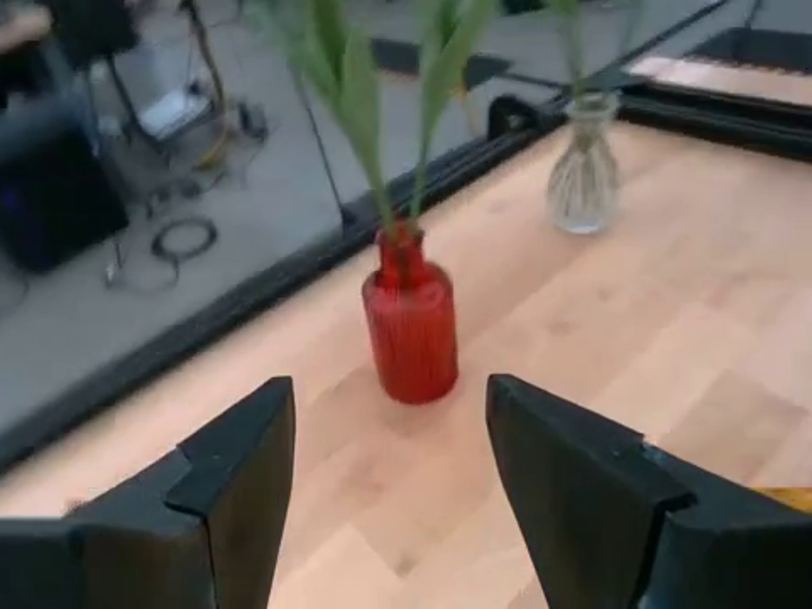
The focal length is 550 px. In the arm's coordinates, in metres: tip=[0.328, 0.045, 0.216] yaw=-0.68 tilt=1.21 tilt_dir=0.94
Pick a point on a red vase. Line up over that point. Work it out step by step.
Red vase: pixel (408, 322)
Going straight down, the gripper lands: below the image
Gap right in the image ~ 0.014 m
Gap up in the image ~ 0.181 m
Image right, in the arm's axes = (cos(yaw), sin(yaw)) = (cos(-0.68), sin(-0.68)) = (0.778, -0.629)
Image up, in the arm's axes = (-sin(yaw), cos(yaw)) = (0.629, 0.778)
Move = gap right * image right + gap up * image up = 0.014 * (0.778, -0.629) + 0.181 * (0.629, 0.778) = (0.125, 0.132) m
New position = tip + move = (0.328, 0.045) + (0.125, 0.132) = (0.453, 0.177) m
Distance to move = sqrt(0.125**2 + 0.132**2) = 0.182 m
Lined up before moving (within 0.02 m)? 0.182 >= 0.02, so no
